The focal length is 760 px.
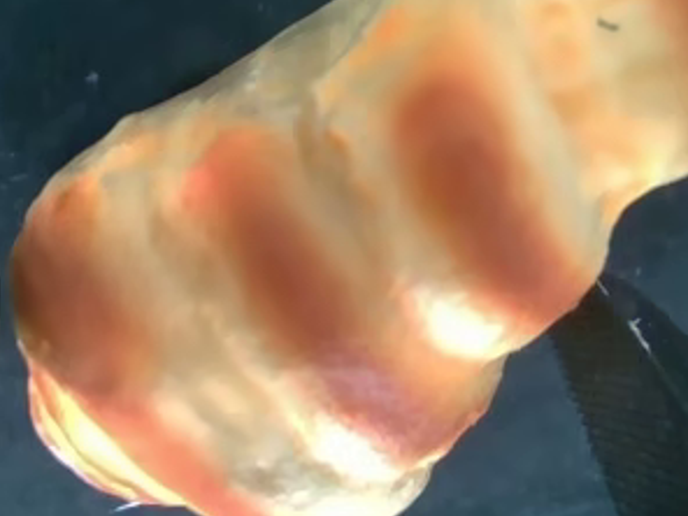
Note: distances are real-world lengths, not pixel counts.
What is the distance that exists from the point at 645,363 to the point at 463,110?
4.4cm

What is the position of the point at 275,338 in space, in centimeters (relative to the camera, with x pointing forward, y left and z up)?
(9.2, 0.9, -1.0)

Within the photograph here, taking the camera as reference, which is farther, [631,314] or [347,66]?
[631,314]

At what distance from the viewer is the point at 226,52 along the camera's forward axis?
0.354ft

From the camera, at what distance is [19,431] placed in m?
0.182

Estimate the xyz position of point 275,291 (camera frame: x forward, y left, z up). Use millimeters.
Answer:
(92, 8, -4)

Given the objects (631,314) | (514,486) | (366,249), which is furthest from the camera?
(514,486)

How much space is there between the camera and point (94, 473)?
126 mm

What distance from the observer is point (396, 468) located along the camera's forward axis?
10.5cm

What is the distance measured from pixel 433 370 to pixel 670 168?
0.117 feet

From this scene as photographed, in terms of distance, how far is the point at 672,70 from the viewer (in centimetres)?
8.7

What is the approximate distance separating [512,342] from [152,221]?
0.048 metres

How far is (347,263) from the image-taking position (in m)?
0.090

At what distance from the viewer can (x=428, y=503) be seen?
205 mm

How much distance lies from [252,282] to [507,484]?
128 mm

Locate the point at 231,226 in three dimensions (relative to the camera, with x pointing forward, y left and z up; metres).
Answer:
(0.093, 0.014, 0.004)

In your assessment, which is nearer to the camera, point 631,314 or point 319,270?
point 319,270

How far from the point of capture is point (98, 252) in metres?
0.099

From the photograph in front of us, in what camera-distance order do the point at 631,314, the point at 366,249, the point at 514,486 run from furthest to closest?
the point at 514,486 → the point at 631,314 → the point at 366,249

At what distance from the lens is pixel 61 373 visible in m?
0.105

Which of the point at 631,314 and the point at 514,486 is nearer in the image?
the point at 631,314

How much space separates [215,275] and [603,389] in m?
0.061
